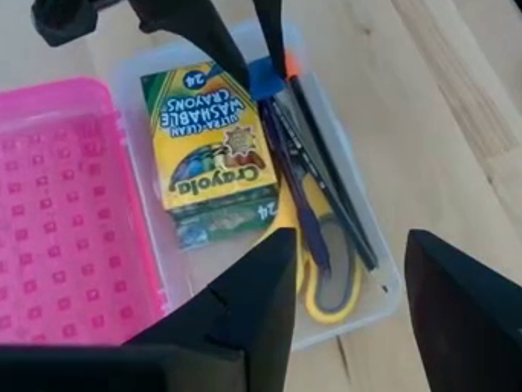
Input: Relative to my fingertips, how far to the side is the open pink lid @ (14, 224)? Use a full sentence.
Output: Compared with the fingertips, the open pink lid @ (14, 224) sits off to the side by 8.0 inches to the left.
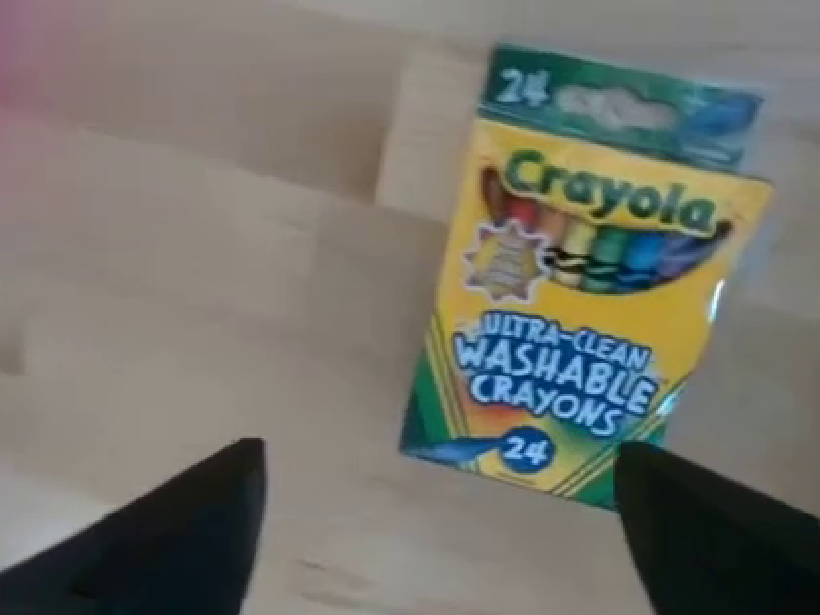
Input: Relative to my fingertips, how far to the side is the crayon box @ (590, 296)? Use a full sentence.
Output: Compared with the fingertips, the crayon box @ (590, 296) sits off to the side by 1.5 inches to the right.
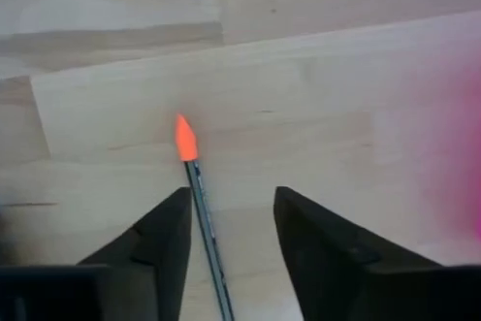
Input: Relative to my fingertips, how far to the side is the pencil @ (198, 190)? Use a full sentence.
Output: Compared with the fingertips, the pencil @ (198, 190) sits off to the side by 0.5 inches to the left.
